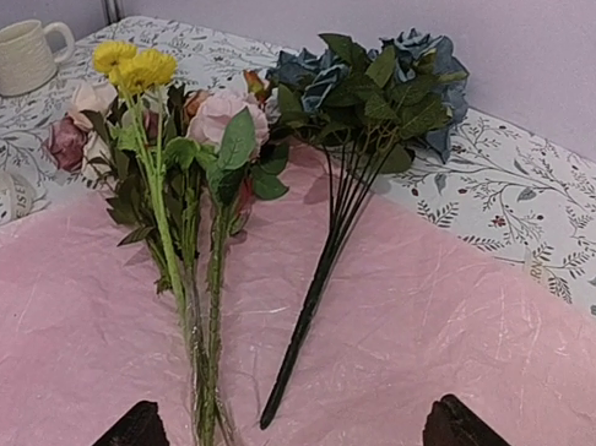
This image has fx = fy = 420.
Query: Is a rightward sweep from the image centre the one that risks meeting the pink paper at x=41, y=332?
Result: no
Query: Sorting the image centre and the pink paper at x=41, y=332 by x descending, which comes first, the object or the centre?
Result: the centre
